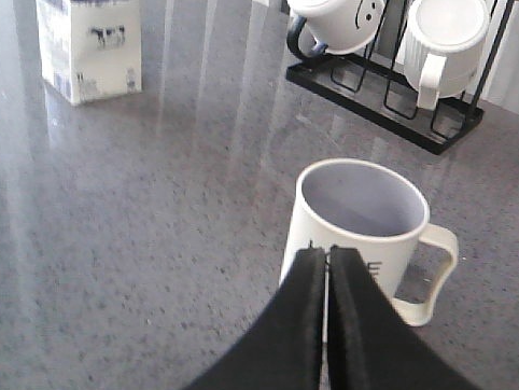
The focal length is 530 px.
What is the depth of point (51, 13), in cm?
51.2
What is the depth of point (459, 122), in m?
0.64
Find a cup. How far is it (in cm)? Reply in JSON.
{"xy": [355, 204], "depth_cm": 36.9}
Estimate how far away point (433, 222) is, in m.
0.48
